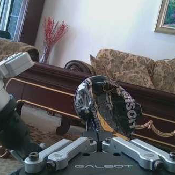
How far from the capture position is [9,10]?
10.482 ft

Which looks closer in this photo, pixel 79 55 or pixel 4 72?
pixel 4 72

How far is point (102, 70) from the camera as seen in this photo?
7.580ft

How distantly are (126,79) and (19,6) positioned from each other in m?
2.020

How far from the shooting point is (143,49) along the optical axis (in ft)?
9.556

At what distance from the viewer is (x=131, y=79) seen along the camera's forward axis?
2.399 m

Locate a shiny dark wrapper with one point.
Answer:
(105,107)

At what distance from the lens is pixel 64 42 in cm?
327.1

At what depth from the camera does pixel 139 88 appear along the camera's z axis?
2.740 ft

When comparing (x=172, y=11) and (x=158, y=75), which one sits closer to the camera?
(x=158, y=75)

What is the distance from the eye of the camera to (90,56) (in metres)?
2.355

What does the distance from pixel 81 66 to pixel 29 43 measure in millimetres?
1446

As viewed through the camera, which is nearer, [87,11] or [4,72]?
[4,72]

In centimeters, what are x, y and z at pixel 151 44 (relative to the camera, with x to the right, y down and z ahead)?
(87.8, -59.2, 288.2)

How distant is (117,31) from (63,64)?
3.115 feet

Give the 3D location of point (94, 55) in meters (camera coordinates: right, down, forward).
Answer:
(0.099, -0.479, 3.109)

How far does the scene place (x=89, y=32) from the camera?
3150 millimetres

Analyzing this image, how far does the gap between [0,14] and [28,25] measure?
1.594 ft
